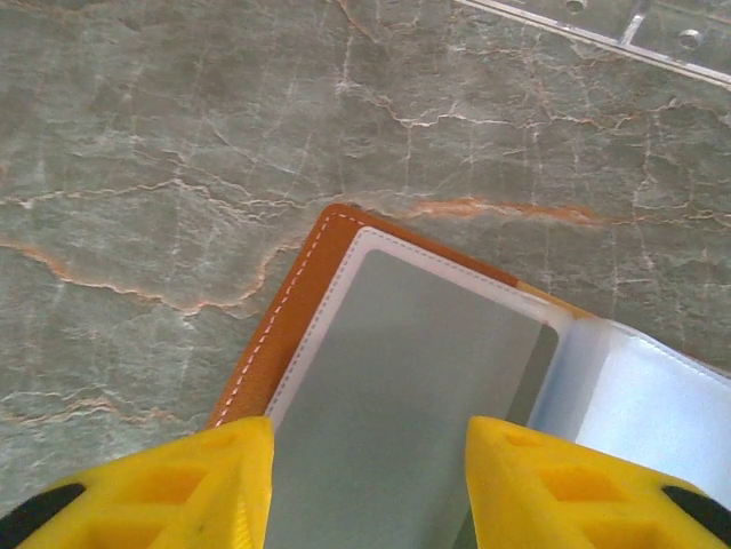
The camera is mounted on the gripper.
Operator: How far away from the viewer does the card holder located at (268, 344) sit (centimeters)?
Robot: 12.1 centimeters or so.
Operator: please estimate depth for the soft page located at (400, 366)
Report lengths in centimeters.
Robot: The camera is 11.5 centimeters from the soft page located at (400, 366).
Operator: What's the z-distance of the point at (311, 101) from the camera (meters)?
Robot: 0.146 meters from the camera.
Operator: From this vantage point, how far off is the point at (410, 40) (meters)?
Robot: Roughly 0.149 meters from the viewpoint.
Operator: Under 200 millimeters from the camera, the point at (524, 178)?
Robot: Yep
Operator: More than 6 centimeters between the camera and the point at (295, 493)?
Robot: Yep
